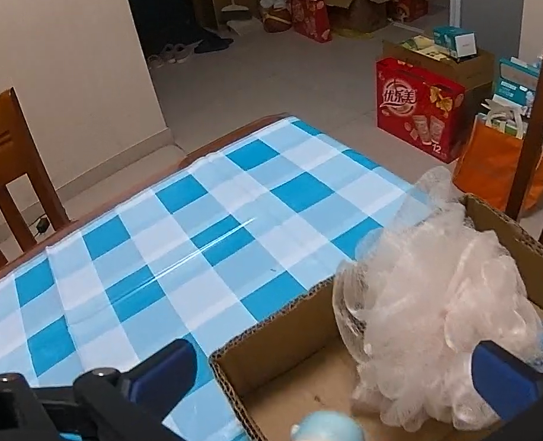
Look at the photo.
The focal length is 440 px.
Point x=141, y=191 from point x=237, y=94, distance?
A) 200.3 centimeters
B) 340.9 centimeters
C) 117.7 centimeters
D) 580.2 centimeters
A
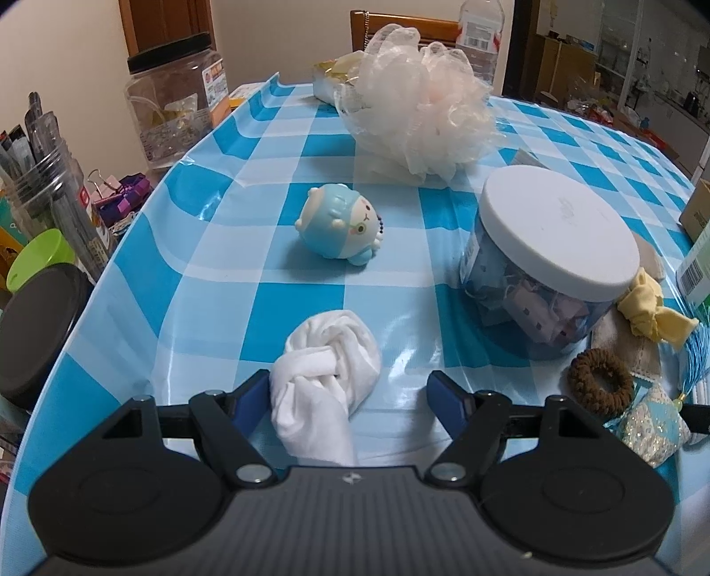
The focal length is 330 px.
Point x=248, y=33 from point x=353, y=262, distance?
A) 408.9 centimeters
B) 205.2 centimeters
B
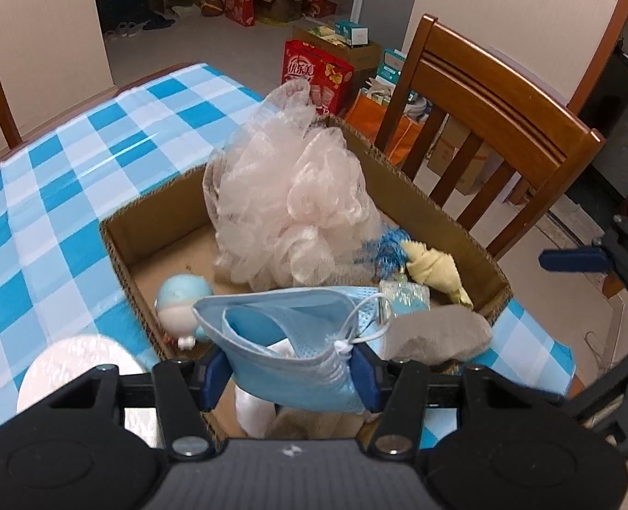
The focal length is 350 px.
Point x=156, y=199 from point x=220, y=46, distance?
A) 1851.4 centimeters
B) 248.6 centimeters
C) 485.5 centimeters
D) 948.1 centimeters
B
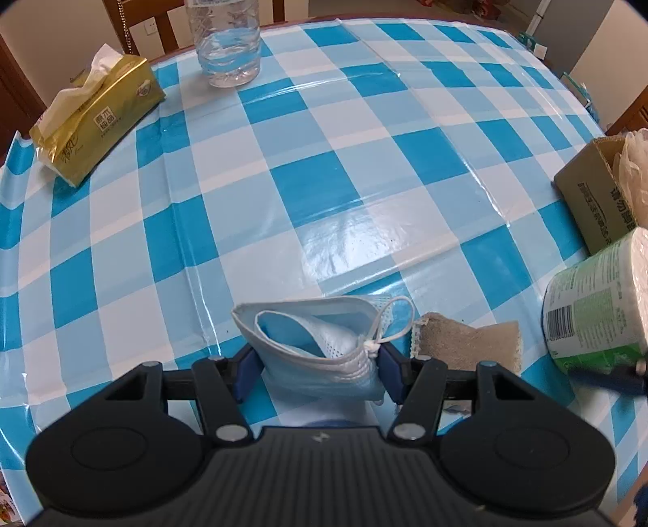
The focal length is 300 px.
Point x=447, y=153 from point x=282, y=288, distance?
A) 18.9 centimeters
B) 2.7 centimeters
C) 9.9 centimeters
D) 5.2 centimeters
A
